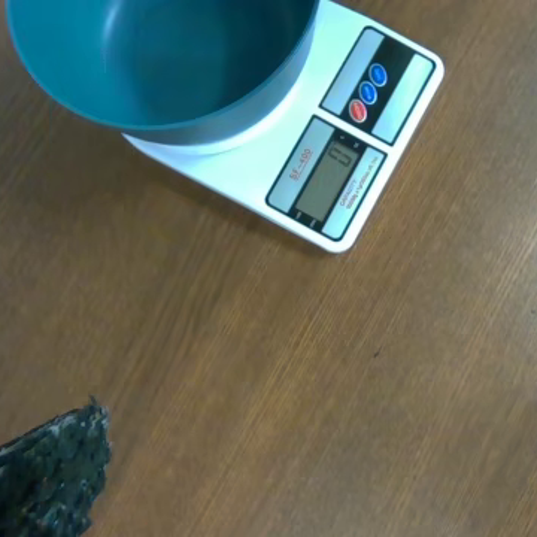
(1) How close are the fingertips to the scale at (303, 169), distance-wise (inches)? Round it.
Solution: around 10 in
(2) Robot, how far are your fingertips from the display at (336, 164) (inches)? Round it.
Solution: around 10 in
